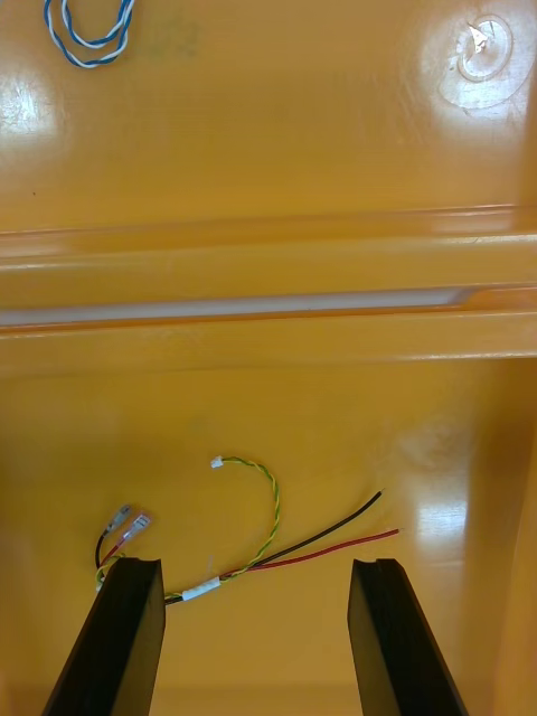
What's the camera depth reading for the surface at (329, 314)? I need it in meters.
Maybe 0.129 m.
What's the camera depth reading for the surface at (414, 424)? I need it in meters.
Maybe 0.209 m.
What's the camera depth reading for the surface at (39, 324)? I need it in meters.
Maybe 0.134 m.
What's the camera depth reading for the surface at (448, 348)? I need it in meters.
Maybe 0.130 m.
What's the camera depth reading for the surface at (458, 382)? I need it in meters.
Maybe 0.202 m.
